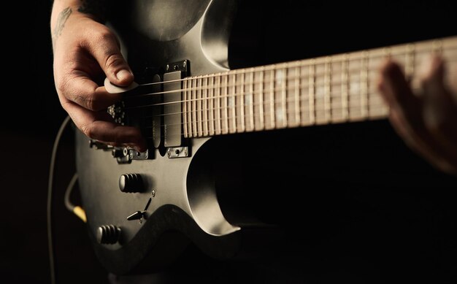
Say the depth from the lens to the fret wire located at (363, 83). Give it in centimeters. Approx. 60.7 cm
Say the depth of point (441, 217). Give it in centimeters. Approx. 66.9 cm
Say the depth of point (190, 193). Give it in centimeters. Approx. 78.6 cm
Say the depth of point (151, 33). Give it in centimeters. Approx. 86.3 cm
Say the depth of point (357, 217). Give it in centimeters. Approx. 70.6 cm
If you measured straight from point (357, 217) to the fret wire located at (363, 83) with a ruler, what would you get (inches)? Approx. 6.1 in
